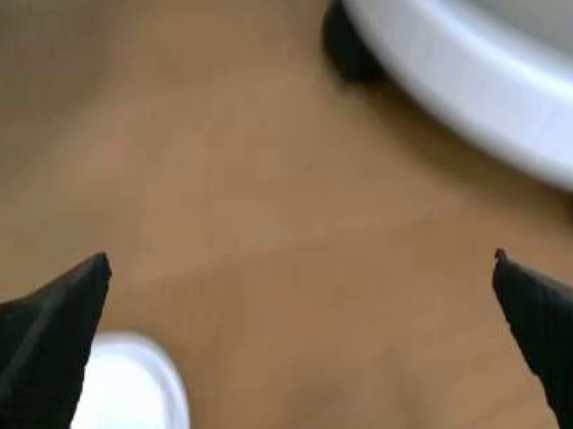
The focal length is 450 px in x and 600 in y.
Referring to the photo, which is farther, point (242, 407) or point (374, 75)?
point (374, 75)

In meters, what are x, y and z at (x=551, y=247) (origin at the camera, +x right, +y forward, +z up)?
(0.184, 0.322, -0.018)

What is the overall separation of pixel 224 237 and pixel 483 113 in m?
0.175

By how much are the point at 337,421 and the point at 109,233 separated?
0.580 feet

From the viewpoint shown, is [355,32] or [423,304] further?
[355,32]

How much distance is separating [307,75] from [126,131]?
0.154 meters

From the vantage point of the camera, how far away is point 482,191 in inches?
13.44

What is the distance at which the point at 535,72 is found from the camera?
0.867ft

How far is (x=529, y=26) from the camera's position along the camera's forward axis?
27.9 centimetres

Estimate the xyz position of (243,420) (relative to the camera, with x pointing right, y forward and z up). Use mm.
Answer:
(-24, 245, -87)

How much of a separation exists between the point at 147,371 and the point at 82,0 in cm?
30.4

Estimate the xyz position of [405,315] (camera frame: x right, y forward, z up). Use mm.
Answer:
(75, 286, -48)

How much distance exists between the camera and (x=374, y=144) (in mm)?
356

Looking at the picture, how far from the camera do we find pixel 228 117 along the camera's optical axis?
1.174 ft

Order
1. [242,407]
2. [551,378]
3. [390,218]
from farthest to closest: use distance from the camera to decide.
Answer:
[390,218], [242,407], [551,378]

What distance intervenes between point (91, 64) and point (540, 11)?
33.1 cm

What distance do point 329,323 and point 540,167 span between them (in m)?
0.149

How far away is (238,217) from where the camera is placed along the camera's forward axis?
312 millimetres

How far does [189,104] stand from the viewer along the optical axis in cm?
36.3

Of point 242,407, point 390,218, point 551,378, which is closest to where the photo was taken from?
point 551,378

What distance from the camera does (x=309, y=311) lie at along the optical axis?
281 millimetres

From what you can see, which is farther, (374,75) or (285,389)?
(374,75)

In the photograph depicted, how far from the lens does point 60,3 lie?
41.8cm
